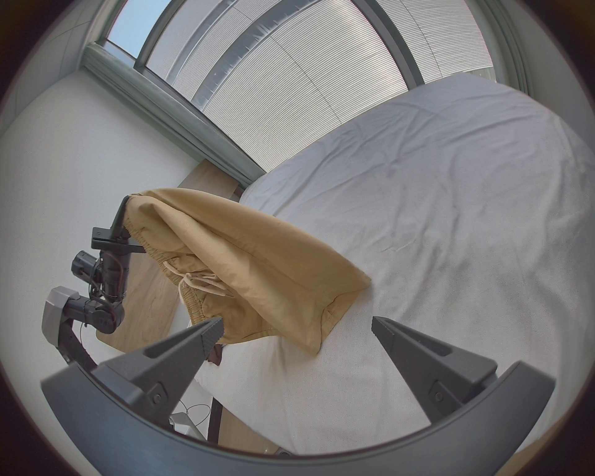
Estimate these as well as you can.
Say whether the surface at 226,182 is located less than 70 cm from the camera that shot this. no
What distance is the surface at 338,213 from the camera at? 47.1 cm
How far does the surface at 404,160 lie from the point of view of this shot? 39.8 cm
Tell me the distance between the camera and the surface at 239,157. 120.5 cm
